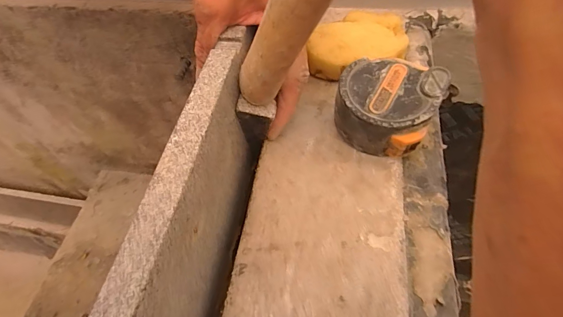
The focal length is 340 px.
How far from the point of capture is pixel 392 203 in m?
0.236

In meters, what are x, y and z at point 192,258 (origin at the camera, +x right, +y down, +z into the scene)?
(-0.048, 0.054, 0.186)

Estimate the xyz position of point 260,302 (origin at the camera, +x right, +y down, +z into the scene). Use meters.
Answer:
(-0.012, 0.084, 0.206)

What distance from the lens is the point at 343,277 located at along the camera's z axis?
0.211 metres

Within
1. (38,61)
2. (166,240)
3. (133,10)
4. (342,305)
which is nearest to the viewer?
(166,240)

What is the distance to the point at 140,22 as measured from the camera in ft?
1.301

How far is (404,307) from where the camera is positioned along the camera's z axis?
0.202 m

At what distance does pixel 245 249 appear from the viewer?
22.3 centimetres

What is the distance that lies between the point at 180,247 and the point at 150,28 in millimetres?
328

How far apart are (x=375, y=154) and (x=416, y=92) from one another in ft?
0.167

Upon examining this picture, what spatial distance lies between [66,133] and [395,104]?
0.689m

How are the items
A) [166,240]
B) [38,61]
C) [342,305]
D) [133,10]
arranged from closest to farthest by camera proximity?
[166,240] < [342,305] < [133,10] < [38,61]

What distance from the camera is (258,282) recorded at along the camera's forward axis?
0.696 ft

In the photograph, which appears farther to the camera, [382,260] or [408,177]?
[408,177]

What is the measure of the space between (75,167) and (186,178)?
31.32 inches

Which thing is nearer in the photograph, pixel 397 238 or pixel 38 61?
pixel 397 238

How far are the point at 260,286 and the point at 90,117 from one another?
54.8 cm

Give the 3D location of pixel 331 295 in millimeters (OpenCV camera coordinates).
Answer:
(29, 79, 207)

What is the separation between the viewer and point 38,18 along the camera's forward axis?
1.371ft

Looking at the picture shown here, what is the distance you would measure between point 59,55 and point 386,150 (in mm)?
479

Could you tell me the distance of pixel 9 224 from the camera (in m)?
1.171

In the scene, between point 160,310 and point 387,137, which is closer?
point 160,310

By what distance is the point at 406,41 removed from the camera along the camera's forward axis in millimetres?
289
